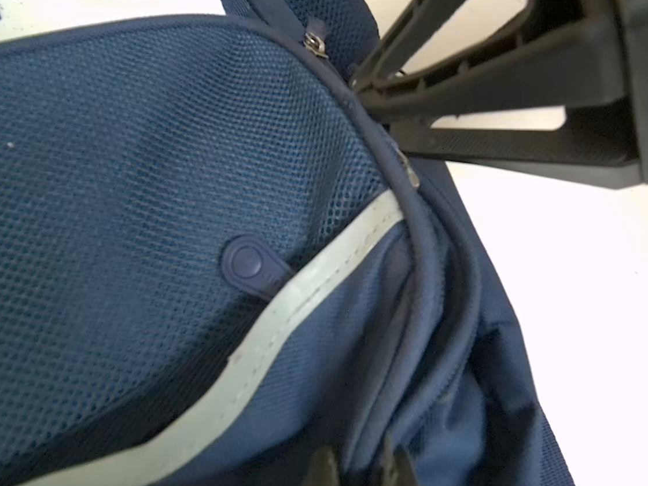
Operator: The point at (209, 99) — depth?
Robot: Estimated at 125 millimeters.
Operator: What's the z-distance of the point at (195, 78) from the camera?
Robot: The camera is 126 millimeters from the point at (195, 78).
Operator: Judging from the image, how far is the point at (269, 221) from the point at (105, 144)?
Robot: Estimated: 49 millimeters.
Operator: Estimate how far from the lens the point at (269, 221) is.
Robot: About 115 millimeters from the camera.
